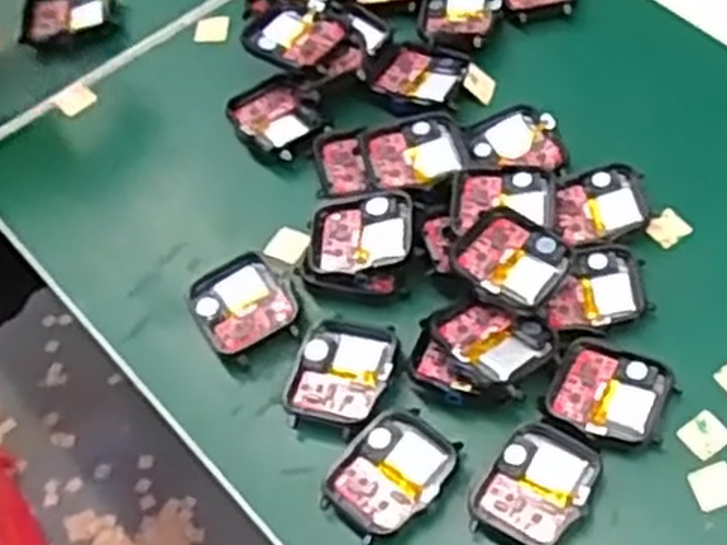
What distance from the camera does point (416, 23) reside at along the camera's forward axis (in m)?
0.496

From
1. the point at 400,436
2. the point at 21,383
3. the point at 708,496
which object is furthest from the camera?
the point at 21,383

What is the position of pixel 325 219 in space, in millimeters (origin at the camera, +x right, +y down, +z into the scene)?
(-14, -22, 427)

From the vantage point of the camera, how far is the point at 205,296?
0.430 m

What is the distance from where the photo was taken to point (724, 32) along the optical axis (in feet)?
1.522

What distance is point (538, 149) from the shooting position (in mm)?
433

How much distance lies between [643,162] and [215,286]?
0.189 metres

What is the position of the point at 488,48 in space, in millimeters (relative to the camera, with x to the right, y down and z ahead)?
(62, -108, 487)

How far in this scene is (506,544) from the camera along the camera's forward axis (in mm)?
347

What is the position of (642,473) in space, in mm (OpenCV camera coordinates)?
(101, 74, 351)

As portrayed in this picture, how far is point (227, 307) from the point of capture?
1.396ft

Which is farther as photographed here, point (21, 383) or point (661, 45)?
point (21, 383)

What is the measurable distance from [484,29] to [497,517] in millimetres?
245

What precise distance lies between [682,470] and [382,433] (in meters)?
0.112

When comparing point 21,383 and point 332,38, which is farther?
point 21,383

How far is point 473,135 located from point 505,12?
3.23 inches

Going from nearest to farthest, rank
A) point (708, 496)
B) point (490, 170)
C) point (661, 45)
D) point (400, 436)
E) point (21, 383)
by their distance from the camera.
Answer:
point (708, 496)
point (400, 436)
point (490, 170)
point (661, 45)
point (21, 383)

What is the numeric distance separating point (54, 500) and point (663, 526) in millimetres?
1018

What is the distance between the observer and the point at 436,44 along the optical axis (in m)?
0.481

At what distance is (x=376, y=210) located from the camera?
1.385 feet

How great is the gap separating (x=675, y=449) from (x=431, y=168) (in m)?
0.160

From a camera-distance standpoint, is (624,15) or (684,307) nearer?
(684,307)

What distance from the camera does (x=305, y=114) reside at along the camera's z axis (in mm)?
477
